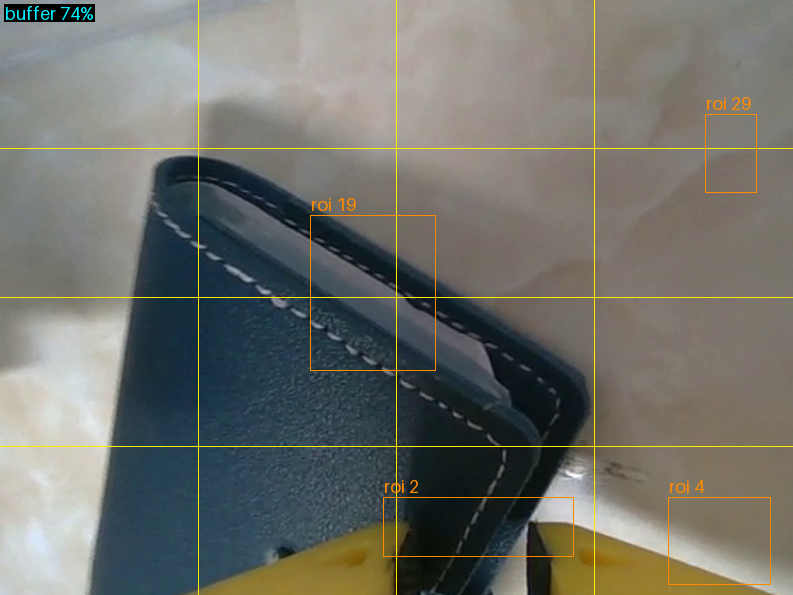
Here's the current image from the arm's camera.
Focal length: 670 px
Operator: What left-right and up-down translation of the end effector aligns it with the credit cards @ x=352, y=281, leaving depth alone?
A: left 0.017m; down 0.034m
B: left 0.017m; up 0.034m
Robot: B
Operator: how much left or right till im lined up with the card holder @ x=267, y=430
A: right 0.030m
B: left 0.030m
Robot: B
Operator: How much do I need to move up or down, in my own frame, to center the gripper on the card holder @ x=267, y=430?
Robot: up 0.013m
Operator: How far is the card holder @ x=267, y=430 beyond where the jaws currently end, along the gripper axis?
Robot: 0.011m
